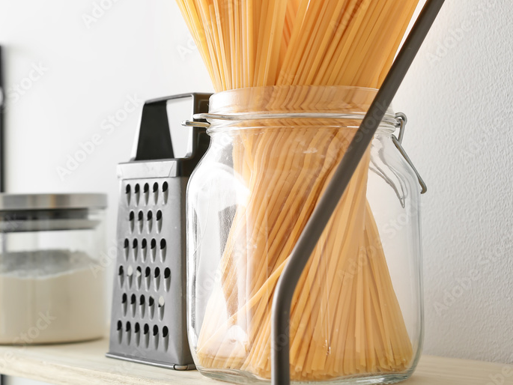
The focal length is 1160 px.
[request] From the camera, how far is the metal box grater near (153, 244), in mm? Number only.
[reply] 695
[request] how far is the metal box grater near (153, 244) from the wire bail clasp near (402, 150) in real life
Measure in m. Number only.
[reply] 0.16
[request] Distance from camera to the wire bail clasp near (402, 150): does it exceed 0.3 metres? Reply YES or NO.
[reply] YES
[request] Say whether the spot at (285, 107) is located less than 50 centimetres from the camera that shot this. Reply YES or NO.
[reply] NO
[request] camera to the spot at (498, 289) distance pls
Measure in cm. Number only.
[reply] 65
